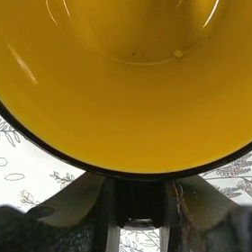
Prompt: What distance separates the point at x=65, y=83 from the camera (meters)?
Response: Approx. 0.110 m

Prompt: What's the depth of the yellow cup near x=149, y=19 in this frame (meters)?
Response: Approx. 0.143 m

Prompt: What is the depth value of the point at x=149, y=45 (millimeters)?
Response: Approx. 144 mm

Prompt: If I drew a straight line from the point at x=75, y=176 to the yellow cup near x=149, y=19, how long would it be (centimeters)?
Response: Approx. 10.0 cm

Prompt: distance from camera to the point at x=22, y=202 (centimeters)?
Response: Approx. 20.7 cm

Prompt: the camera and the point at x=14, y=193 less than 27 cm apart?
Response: Yep

